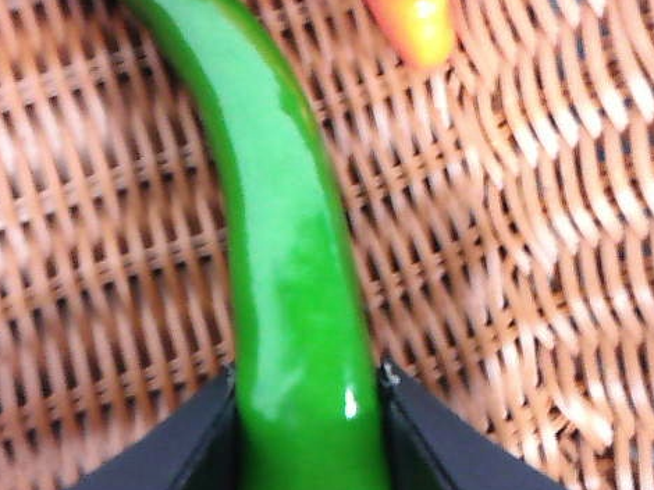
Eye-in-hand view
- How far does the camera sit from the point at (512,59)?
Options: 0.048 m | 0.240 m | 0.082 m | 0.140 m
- 0.140 m
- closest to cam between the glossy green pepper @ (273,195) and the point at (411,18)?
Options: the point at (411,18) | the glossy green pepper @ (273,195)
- the glossy green pepper @ (273,195)
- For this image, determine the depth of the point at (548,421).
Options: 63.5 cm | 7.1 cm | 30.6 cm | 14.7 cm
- 14.7 cm
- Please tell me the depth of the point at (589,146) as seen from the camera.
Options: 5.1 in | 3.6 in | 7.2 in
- 5.1 in
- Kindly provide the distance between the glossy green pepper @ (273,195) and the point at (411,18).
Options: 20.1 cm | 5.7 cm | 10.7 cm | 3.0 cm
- 5.7 cm
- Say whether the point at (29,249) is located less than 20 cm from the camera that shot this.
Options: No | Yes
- Yes
